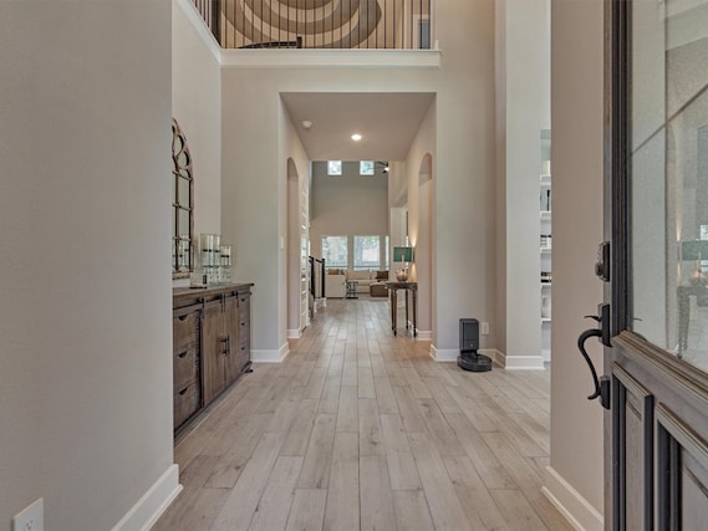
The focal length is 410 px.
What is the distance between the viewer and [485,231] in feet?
14.2

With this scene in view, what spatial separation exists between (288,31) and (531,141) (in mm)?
4380

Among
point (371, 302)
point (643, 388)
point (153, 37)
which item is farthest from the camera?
point (371, 302)

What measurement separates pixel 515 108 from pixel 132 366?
12.8 ft

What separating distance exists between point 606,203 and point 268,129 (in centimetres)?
395

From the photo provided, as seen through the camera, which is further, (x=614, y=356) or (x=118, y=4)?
(x=118, y=4)

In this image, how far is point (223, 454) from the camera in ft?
7.18

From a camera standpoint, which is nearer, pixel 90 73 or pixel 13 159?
pixel 13 159

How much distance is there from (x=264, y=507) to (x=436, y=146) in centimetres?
367

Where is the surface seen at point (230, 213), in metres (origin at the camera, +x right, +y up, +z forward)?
(-1.28, 0.54, 4.30)

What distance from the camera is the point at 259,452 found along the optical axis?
7.27ft

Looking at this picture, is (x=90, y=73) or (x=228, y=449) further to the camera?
(x=228, y=449)

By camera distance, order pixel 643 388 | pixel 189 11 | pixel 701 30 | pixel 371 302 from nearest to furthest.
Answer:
1. pixel 701 30
2. pixel 643 388
3. pixel 189 11
4. pixel 371 302

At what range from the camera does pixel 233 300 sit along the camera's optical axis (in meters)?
3.44

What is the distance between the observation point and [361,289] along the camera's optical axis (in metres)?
15.2

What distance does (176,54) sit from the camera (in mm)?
3261

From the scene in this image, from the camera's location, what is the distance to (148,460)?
159 cm

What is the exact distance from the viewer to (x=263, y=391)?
3.31 metres

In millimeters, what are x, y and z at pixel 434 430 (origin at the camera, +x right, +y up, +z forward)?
(490, -1001, 2493)

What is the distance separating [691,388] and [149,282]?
1642mm

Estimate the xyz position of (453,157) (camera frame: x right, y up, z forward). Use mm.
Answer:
(1039, 1129, 4293)

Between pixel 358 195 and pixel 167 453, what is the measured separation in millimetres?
14094

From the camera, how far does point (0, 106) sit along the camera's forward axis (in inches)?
37.1
